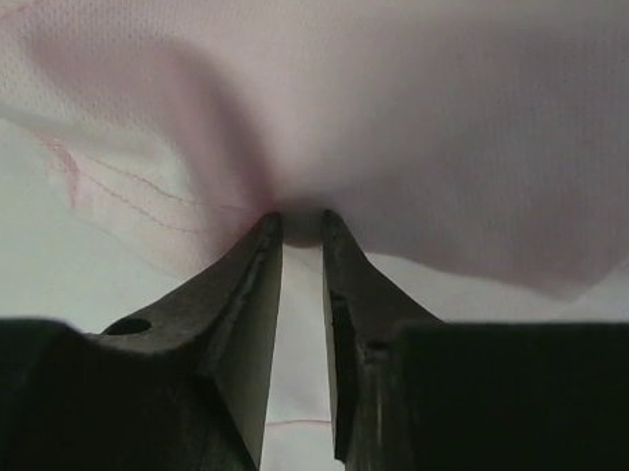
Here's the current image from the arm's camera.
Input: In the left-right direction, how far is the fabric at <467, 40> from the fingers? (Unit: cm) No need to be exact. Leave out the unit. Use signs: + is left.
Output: -4
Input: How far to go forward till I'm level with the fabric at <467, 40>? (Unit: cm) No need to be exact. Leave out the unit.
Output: 2
